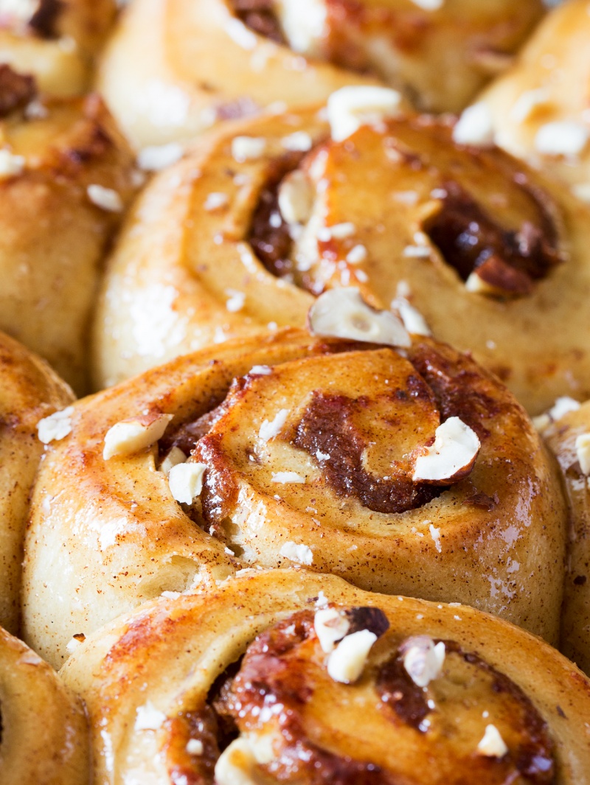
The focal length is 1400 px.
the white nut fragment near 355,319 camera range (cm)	20
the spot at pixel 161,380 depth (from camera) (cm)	19
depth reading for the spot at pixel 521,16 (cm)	29
